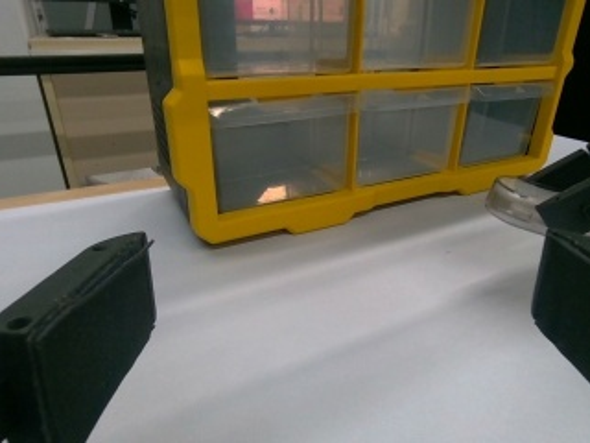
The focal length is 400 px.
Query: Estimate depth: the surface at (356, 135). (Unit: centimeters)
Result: 32.0
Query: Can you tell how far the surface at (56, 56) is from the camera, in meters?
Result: 0.930
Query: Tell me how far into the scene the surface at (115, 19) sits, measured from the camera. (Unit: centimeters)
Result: 155.6
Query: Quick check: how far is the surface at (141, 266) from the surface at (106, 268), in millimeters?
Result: 11
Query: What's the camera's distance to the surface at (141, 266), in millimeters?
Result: 91
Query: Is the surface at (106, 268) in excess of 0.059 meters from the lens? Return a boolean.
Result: true
